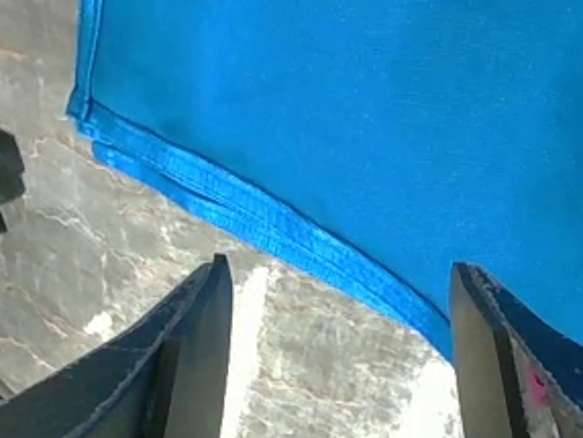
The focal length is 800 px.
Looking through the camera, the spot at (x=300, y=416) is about 280 mm away.
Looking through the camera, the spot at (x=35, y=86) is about 323 mm away.
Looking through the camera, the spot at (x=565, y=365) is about 93 mm away.
